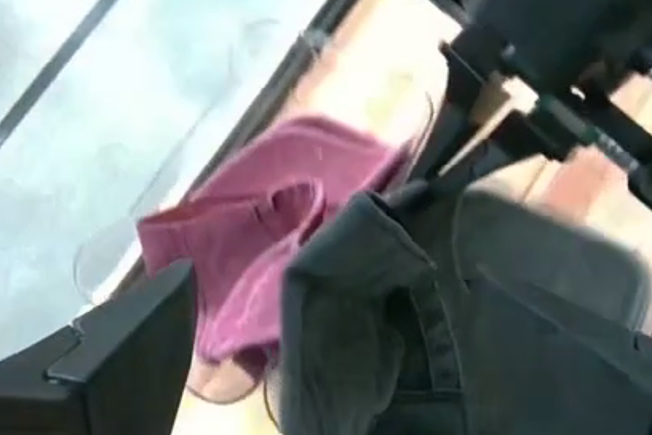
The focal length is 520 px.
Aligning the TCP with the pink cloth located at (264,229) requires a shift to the left.
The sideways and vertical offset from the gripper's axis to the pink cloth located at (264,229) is 40 millimeters to the left and 104 millimeters down.
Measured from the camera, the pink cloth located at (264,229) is 408 millimeters away.
